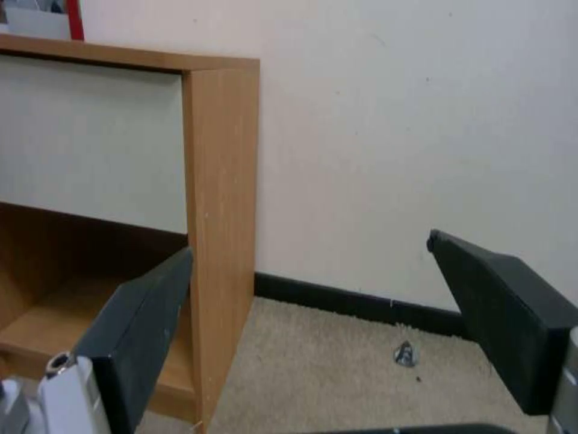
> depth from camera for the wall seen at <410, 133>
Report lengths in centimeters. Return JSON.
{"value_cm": 61.5}
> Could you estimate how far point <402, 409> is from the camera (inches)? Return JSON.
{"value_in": 22.1}
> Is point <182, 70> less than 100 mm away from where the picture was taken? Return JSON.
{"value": false}
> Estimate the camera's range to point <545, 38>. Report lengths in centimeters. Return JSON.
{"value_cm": 53.6}
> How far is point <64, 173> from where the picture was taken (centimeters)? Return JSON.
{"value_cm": 38.0}
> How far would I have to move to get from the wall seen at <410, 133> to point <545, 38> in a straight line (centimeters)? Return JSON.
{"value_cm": 26.0}
